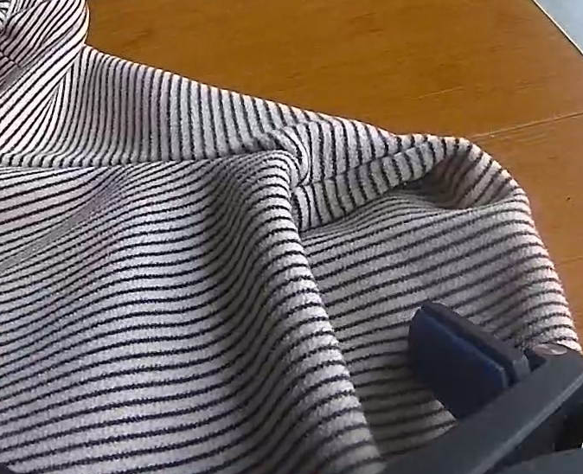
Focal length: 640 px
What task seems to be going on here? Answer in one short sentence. A gripper seems to be handling or arranging a piece of cloth.
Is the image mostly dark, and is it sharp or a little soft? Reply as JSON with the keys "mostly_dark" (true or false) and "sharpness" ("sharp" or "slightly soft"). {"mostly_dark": false, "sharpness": "slightly soft"}
Estimate the camera's range to the point at [119, 378]. ~145 millimetres
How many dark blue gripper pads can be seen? Just one
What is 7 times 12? 84
